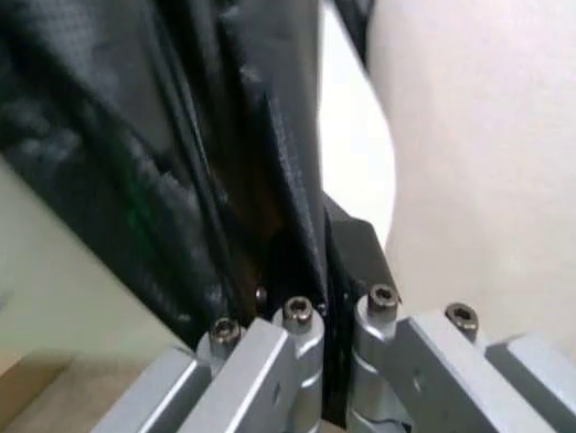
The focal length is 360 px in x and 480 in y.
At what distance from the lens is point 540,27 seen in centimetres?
32.9

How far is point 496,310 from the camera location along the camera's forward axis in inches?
16.33

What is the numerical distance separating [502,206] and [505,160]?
0.04 m

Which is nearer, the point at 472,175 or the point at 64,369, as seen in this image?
the point at 472,175

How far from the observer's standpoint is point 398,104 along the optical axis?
1.277 ft

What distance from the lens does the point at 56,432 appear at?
0.50 metres

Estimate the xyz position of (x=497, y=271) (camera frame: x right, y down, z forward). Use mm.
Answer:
(231, 45, 402)

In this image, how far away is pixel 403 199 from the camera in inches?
16.38

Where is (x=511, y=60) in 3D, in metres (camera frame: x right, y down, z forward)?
(0.212, -0.111, 0.343)

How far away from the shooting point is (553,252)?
0.38 metres

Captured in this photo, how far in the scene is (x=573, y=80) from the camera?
0.33 meters

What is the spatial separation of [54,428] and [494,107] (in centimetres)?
64.7

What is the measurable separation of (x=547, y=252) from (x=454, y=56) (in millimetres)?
182

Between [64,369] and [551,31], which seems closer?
[551,31]

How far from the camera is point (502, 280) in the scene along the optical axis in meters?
0.40

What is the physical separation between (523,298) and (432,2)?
259 mm

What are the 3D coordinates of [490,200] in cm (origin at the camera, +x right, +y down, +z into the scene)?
(21.4, -1.3, 38.4)

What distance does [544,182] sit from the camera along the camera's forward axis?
36.2cm

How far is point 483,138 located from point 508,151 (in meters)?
0.03

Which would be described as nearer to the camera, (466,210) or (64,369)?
(466,210)

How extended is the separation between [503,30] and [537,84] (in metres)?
0.05
